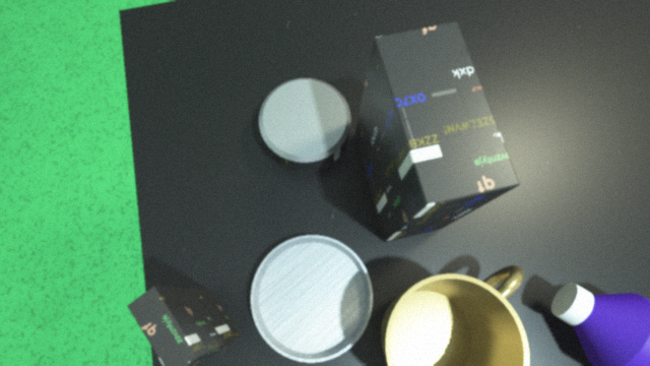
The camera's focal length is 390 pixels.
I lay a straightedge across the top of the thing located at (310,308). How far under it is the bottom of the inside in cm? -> 1.3 centimetres
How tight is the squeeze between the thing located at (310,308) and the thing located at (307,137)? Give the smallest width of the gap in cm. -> 6.3 centimetres
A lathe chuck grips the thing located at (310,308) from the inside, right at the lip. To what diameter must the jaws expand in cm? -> 9.9 centimetres
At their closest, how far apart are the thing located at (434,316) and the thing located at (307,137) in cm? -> 13.1 centimetres
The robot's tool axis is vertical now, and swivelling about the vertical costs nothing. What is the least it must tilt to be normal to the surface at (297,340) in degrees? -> 0°
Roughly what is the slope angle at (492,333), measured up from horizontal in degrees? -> 84°
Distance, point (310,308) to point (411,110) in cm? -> 19.7 centimetres
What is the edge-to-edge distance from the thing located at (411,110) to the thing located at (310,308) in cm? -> 3.0 centimetres
